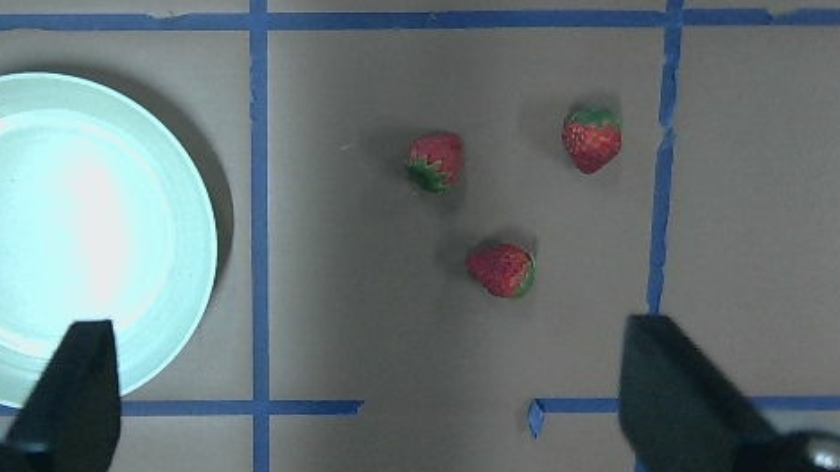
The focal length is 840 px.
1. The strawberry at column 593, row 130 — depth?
approximately 46.1 centimeters
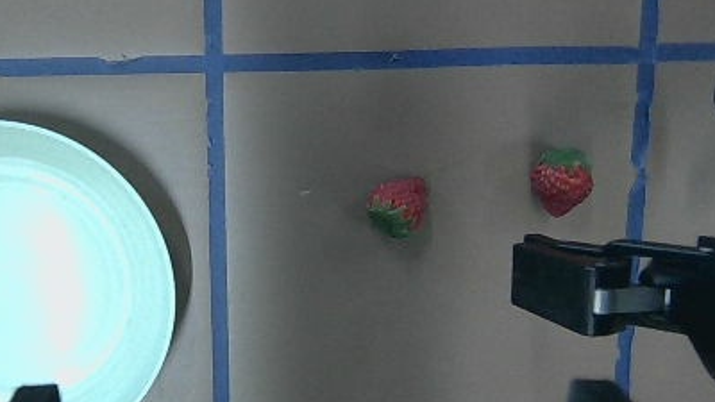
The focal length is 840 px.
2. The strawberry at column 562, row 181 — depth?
approximately 44.3 centimeters
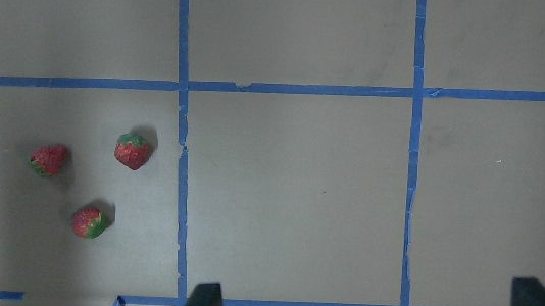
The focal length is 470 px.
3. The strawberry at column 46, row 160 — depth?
approximately 47.4 centimeters
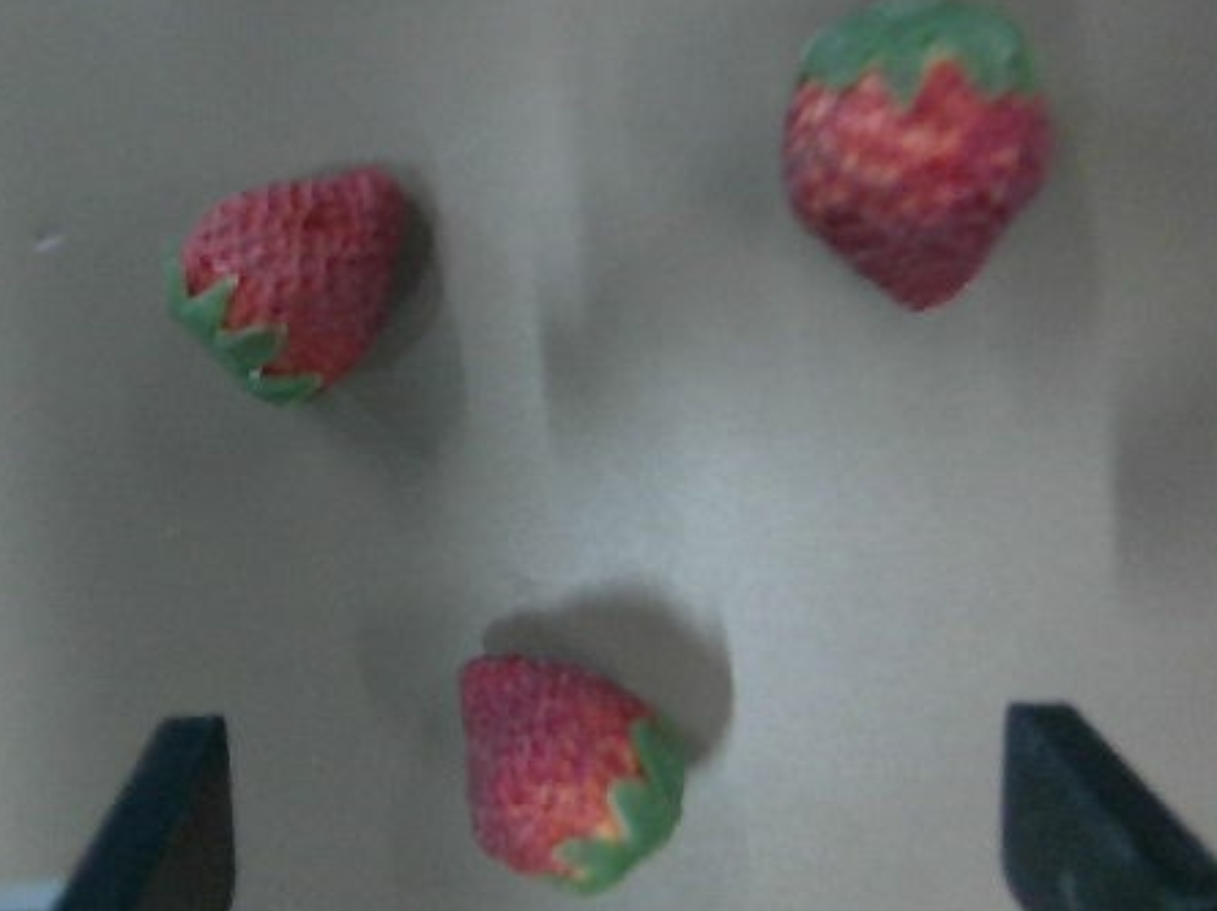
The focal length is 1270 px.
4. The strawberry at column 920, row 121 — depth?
approximately 14.3 centimeters
